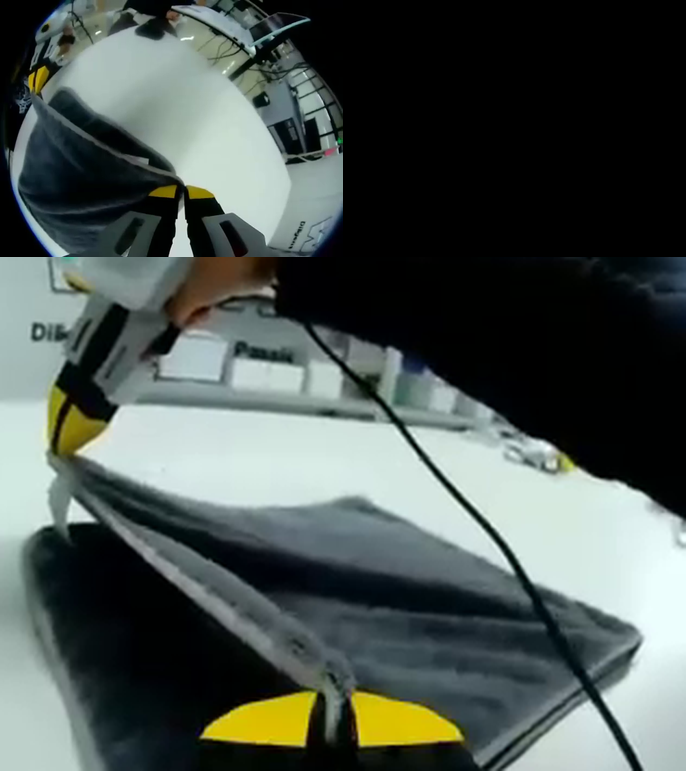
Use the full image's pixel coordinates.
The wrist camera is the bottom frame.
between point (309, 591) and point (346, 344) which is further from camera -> point (346, 344)
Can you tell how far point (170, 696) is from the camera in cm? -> 18.8
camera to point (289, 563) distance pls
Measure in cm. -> 32.1
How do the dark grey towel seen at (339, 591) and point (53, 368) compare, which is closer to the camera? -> dark grey towel seen at (339, 591)
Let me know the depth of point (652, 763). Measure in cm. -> 18.8
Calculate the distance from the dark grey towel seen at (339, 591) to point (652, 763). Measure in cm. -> 23.1
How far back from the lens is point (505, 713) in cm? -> 21.3
